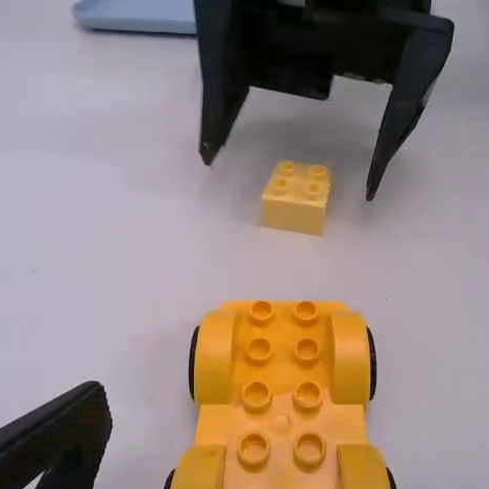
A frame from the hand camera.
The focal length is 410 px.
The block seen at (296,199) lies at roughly 8 inches from the camera.
